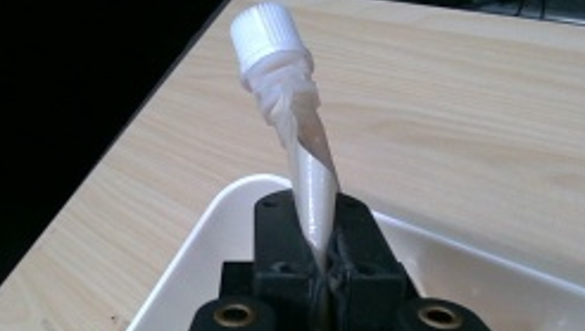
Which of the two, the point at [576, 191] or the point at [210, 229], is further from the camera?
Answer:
point at [576, 191]
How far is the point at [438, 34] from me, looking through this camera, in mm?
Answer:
385
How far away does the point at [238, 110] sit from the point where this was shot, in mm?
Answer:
413
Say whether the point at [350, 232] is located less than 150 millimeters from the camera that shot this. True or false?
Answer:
true
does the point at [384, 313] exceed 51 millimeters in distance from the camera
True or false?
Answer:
true
